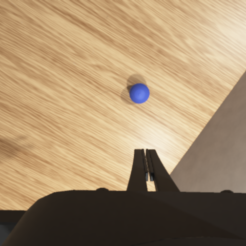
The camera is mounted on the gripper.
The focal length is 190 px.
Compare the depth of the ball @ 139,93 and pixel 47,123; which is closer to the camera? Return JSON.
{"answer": "ball @ 139,93"}
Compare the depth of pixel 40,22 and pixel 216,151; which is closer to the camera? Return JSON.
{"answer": "pixel 40,22"}
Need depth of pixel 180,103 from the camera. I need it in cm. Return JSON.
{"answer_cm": 40.1}
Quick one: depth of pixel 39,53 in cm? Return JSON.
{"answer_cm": 38.8}
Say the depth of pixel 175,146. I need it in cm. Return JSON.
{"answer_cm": 42.5}
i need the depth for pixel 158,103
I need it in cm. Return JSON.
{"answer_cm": 40.3}
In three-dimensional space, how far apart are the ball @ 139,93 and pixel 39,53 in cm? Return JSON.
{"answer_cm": 21.6}
